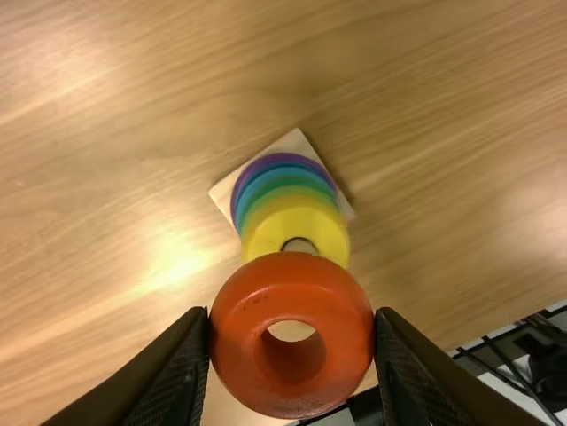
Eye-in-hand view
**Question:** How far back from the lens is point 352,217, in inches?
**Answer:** Close to 11 in.

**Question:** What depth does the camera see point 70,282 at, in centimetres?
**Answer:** 28 cm from the camera.

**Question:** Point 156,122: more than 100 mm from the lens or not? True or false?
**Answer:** true

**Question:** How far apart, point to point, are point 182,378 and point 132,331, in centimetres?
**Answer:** Best guess: 26 cm.

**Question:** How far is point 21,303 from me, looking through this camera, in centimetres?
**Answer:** That's 28 cm.

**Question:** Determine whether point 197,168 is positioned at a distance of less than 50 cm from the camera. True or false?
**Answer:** true

